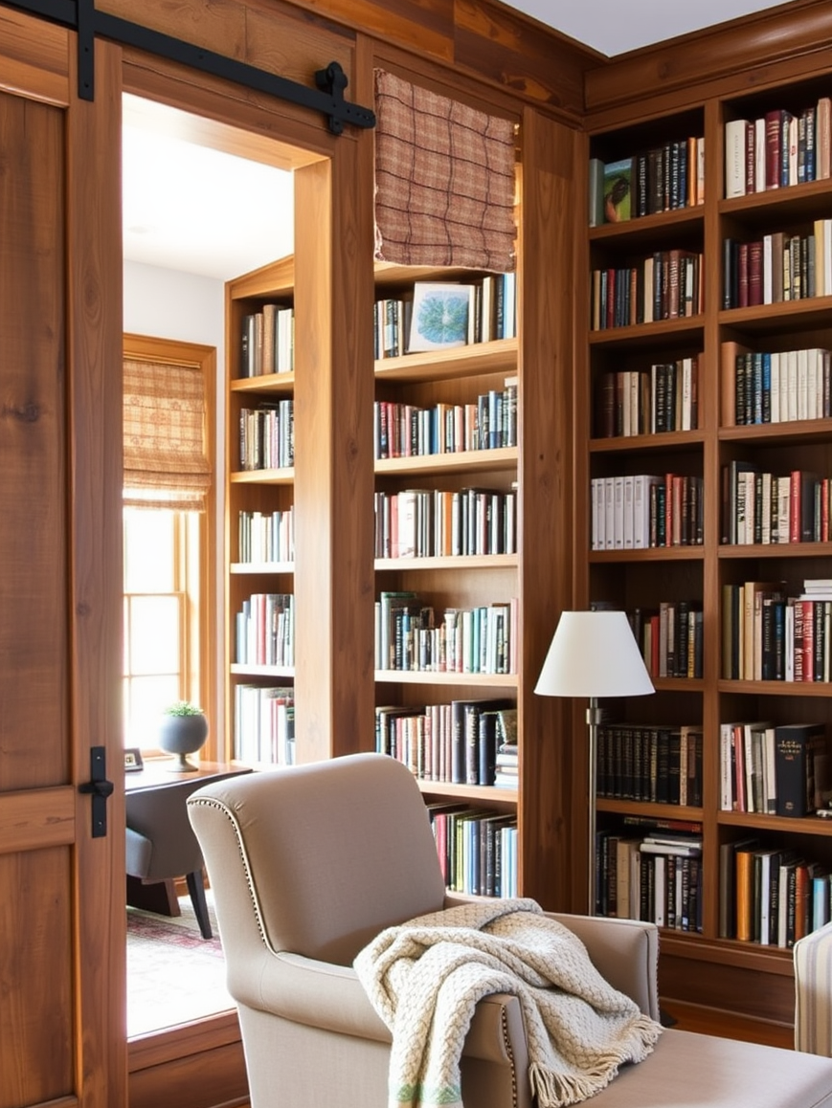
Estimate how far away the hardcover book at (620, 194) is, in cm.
453.9
